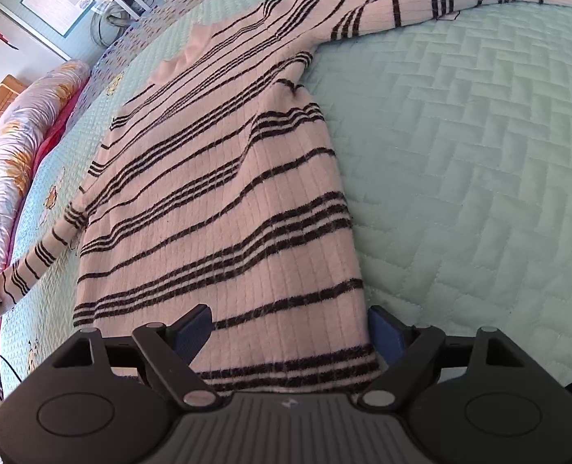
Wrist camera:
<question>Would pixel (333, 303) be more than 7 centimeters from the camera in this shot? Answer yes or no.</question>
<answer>Yes</answer>
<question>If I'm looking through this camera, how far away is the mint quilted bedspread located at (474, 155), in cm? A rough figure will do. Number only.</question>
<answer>15</answer>
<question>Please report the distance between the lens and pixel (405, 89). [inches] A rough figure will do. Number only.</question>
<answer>8</answer>
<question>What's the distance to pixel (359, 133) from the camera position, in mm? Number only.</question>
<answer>200</answer>
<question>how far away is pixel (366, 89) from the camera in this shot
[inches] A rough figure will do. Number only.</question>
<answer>8</answer>
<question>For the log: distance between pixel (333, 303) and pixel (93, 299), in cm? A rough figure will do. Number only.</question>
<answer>28</answer>
